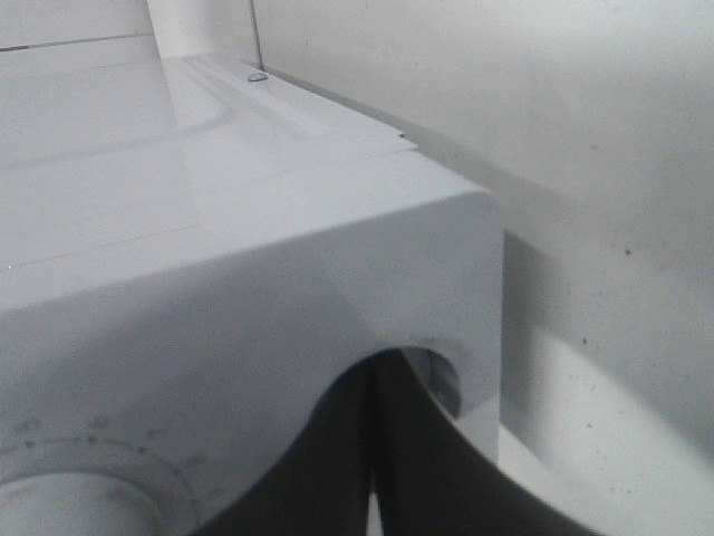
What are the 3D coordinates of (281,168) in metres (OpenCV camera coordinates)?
(-0.017, -0.018, 0.126)

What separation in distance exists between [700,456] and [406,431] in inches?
2.19

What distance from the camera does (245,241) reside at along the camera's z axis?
9.2 centimetres

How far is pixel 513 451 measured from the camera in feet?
0.518

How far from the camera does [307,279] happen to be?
3.73 inches

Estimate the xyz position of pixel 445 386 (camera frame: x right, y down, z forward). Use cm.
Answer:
(1.9, 2.9, 11.8)

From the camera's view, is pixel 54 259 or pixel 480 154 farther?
pixel 480 154

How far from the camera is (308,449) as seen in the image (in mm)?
81

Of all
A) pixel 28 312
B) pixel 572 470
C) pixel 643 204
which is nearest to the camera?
pixel 28 312

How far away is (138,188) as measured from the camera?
11.7 centimetres

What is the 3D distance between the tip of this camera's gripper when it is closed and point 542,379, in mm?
47

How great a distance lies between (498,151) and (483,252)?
0.037 m

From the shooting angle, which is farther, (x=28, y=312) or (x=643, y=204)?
(x=643, y=204)

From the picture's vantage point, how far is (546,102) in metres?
0.117

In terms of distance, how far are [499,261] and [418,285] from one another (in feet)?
0.061

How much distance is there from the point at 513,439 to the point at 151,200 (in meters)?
0.115

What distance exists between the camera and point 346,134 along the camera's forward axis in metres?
0.151

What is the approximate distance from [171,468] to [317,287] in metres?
0.039

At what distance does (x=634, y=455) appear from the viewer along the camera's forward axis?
0.115 metres

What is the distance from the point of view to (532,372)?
141 millimetres

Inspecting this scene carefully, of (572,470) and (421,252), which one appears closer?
(421,252)

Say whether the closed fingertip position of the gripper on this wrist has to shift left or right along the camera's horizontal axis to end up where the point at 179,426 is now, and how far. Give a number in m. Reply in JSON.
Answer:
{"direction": "left", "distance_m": 0.035}

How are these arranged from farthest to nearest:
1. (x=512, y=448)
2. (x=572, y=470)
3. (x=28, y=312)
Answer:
(x=512, y=448)
(x=572, y=470)
(x=28, y=312)

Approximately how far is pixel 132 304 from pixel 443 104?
10.2 centimetres

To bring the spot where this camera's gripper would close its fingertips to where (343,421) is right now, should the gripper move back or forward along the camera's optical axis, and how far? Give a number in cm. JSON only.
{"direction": "back", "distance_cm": 2.7}

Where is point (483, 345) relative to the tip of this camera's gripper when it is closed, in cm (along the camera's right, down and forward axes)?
(2.1, -1.9, 0.1)

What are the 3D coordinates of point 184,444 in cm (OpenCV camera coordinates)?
(-2.9, 3.3, 9.5)
